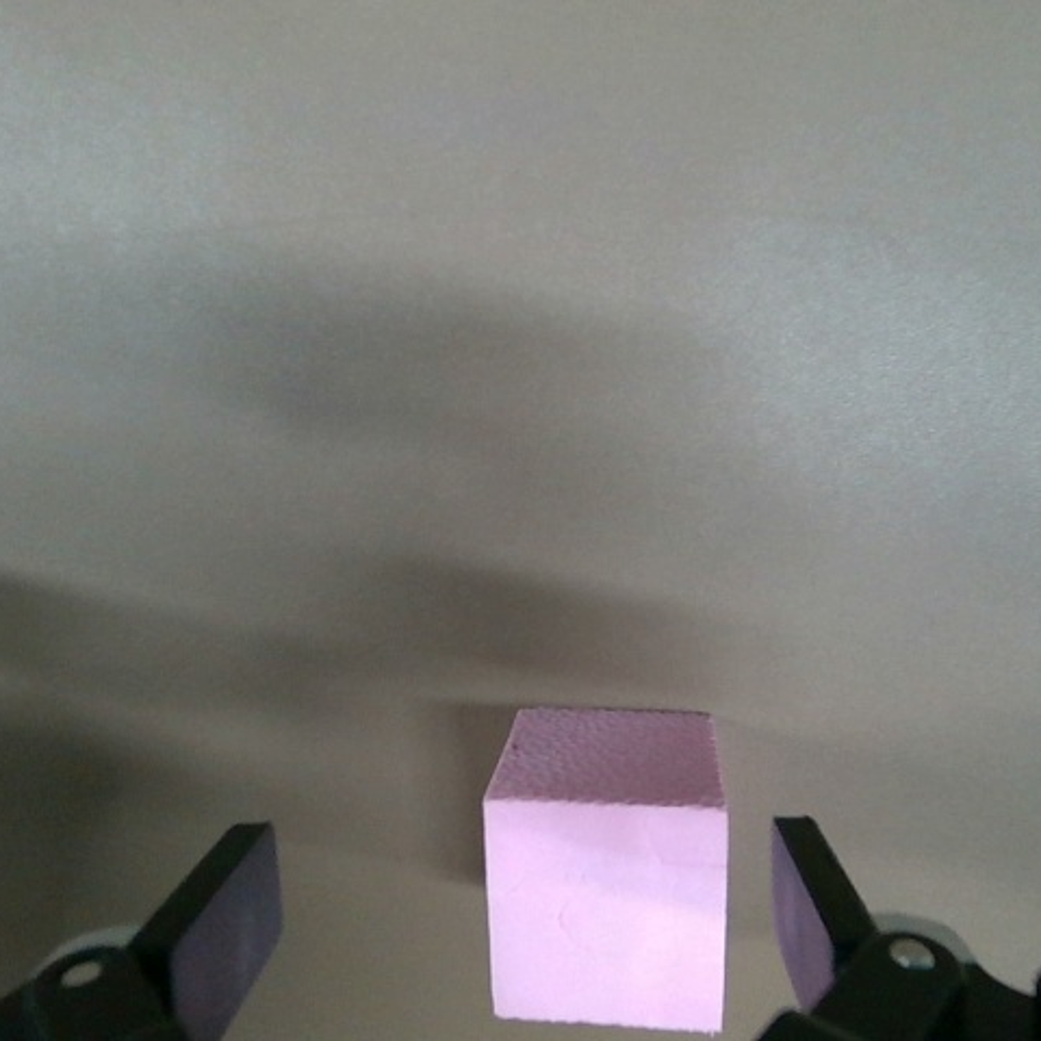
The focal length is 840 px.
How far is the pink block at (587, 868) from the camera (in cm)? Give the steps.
True size ≈ 6.0 cm
Edges: (485, 866), (728, 873)
Apparent size = √((728 - 485)² + (873 - 866)²) = 243 px
Depth = focal length × true size / apparent size = 840 × 6.0 / 243 = 20.7 cm
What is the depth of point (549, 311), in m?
0.236
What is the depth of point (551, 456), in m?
0.244
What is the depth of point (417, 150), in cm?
23.0
